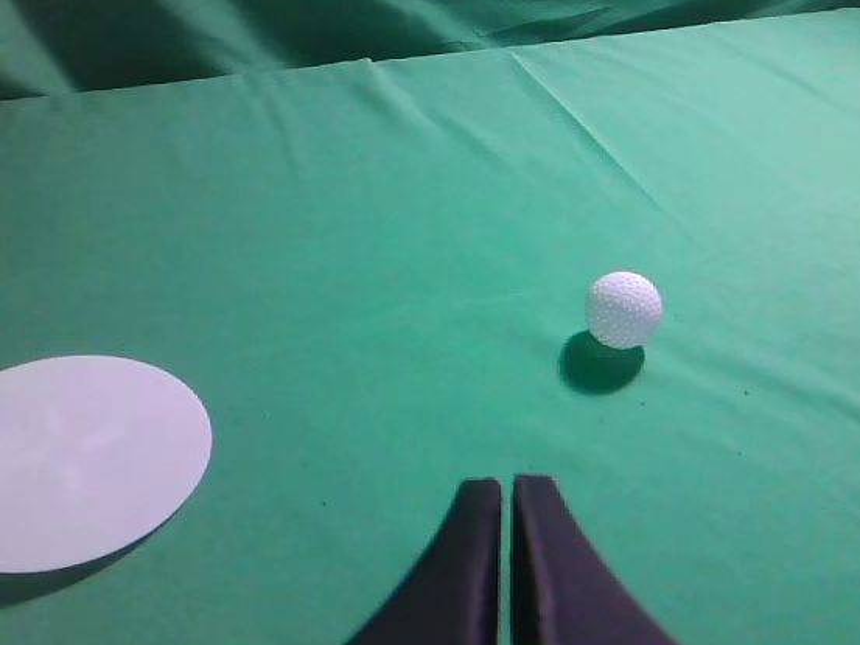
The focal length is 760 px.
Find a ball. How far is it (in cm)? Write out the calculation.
Location: (624, 299)
Edges: (624, 272), (624, 348)
Size in pixels = 348 - 272 = 76 px
Actual size ≈ 3.8 cm
Distance = focal length × actual size / size in pixels = 760 × 3.8 / 76 = 38.0 cm
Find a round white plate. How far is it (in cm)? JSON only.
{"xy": [104, 437], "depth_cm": 33.7}
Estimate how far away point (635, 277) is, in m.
0.387
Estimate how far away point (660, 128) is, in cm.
60.2
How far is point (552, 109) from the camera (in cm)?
62.1
